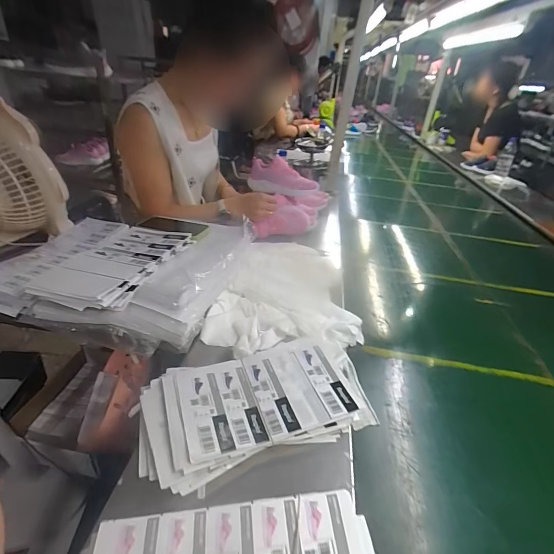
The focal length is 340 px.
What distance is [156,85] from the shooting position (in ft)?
2.608

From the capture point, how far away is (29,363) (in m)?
1.076

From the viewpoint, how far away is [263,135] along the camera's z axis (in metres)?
2.344

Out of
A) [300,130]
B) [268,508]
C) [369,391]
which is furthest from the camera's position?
[300,130]

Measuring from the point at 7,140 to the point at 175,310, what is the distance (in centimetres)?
49.7

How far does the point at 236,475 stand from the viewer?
0.414 meters

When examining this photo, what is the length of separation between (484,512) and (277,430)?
27.4 cm

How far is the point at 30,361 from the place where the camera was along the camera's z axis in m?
1.077

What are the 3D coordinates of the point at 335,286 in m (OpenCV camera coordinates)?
(0.126, 0.020, 0.740)

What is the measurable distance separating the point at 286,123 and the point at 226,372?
2079 millimetres

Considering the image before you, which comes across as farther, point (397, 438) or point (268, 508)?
point (397, 438)

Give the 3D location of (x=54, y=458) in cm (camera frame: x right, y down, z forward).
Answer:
(-53.5, 43.5, 81.9)

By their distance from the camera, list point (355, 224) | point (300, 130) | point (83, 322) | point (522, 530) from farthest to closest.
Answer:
point (300, 130), point (355, 224), point (83, 322), point (522, 530)

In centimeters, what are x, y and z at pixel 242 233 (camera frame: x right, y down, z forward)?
(-7.6, -9.5, 73.8)

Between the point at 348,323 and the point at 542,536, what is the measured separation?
371mm

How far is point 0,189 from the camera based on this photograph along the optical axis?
0.684 meters

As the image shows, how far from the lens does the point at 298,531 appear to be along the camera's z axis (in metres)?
0.320

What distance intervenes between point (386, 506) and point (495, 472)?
0.575ft

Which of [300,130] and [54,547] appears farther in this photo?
[300,130]

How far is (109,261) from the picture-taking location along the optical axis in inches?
22.38

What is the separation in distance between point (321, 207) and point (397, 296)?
48.3cm

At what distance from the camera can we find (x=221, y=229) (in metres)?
0.748

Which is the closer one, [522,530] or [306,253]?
[522,530]
